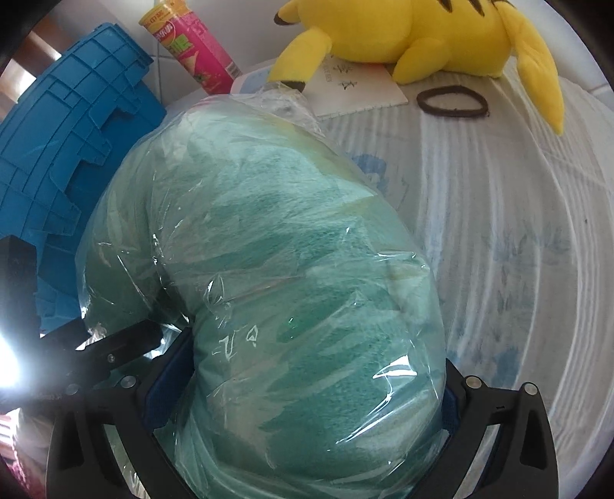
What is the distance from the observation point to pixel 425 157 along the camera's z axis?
135mm

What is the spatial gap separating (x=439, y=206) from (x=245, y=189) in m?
0.111

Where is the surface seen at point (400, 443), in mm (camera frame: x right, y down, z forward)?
(31, 56, 52)

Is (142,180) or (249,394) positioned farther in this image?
(142,180)

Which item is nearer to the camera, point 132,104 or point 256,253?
point 256,253

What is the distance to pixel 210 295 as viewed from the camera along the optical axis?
0.264 ft

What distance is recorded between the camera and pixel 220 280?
3.14 inches

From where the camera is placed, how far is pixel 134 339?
0.099 m

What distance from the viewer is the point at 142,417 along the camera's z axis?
0.048 metres

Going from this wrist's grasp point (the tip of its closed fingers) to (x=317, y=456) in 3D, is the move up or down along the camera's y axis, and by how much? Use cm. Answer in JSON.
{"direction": "down", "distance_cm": 1.9}

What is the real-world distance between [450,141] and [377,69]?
0.131 meters

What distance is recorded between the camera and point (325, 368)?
6.1 centimetres

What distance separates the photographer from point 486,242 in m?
0.104

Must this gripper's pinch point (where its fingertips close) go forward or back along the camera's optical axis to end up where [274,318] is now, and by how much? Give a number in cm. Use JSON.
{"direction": "back", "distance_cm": 6.0}

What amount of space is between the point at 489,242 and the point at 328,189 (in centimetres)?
10.3

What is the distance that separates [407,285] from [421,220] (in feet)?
0.241

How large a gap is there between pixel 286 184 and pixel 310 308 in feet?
0.137

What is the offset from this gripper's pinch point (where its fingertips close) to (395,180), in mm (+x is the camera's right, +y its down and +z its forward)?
(59, -89, 9)

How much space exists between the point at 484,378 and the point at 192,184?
0.165 meters

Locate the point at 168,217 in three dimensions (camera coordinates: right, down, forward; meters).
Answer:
(-0.056, -0.019, 0.087)

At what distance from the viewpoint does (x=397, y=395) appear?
0.057 meters

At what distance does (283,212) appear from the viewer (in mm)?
75

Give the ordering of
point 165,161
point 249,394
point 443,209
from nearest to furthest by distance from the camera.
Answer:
point 249,394 → point 165,161 → point 443,209

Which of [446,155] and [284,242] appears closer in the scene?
[284,242]

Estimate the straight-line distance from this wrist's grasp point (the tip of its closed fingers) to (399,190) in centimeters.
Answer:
10.1

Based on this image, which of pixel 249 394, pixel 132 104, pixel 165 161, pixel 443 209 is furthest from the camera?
pixel 132 104

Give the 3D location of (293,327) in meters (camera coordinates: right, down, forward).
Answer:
(-0.002, 0.019, 0.067)
